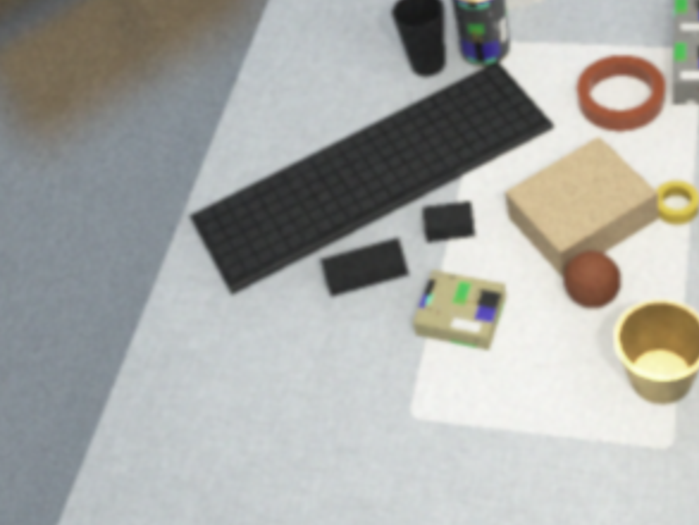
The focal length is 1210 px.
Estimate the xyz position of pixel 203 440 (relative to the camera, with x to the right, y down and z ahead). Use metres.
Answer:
(-0.153, 0.186, 1.298)

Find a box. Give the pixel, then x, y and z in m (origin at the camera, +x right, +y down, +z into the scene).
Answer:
(688, 44), at (0.408, -0.262, 1.435)

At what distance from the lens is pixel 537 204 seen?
4.360 feet

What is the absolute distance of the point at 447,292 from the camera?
4.311 ft

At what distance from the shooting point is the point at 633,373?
117.6 centimetres

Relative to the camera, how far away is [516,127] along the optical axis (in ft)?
4.733

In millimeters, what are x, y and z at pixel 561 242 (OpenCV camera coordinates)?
(228, -22, 1294)

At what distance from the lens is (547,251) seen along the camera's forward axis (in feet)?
4.347

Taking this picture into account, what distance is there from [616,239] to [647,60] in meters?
0.263

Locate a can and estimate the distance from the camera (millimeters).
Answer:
[480,15], 1455 millimeters

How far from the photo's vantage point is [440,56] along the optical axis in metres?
1.516

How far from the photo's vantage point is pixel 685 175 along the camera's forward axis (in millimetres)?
1377

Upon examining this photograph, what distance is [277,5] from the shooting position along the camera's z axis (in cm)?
167.2

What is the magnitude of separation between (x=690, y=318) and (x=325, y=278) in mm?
397
